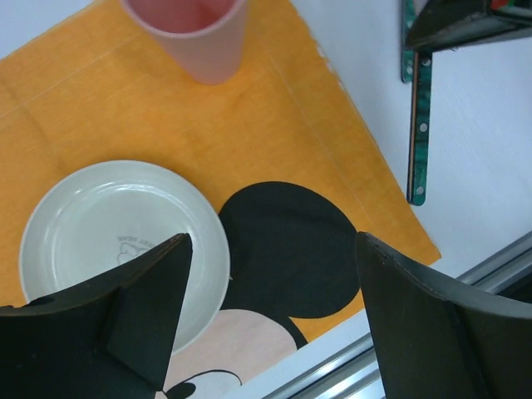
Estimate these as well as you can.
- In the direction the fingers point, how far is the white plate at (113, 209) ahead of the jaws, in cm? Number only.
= 12.0
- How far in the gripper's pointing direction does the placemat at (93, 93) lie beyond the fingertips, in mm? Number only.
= 211
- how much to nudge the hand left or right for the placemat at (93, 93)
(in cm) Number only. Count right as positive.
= -18.4
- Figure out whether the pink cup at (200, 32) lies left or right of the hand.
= left
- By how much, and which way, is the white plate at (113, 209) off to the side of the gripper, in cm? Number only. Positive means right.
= -16.1
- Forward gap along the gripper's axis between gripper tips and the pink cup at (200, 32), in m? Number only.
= 0.134
